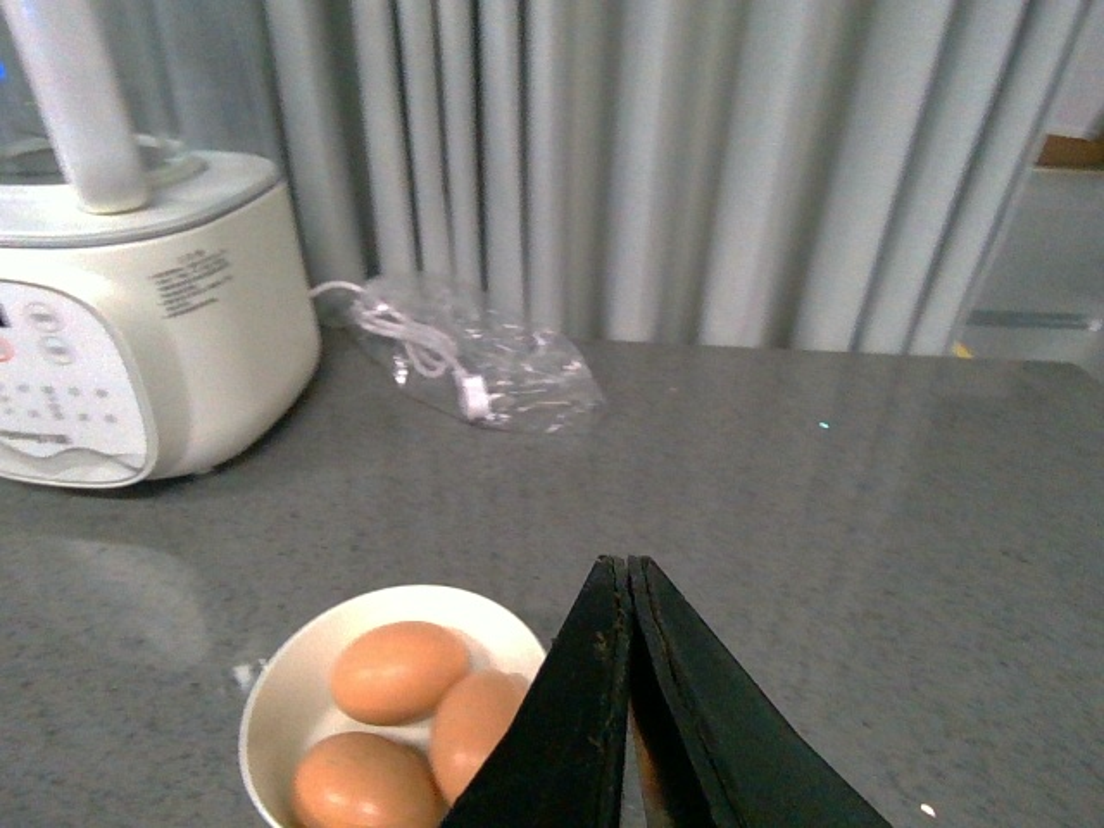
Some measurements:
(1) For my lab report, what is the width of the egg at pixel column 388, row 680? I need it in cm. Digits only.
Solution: 4.1
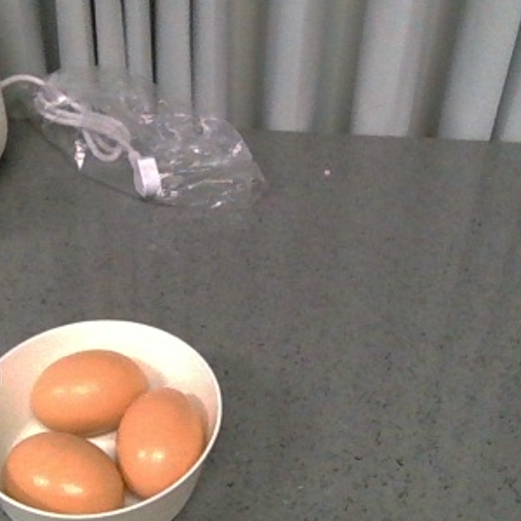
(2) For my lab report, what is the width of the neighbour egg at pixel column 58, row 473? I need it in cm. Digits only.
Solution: 3.6
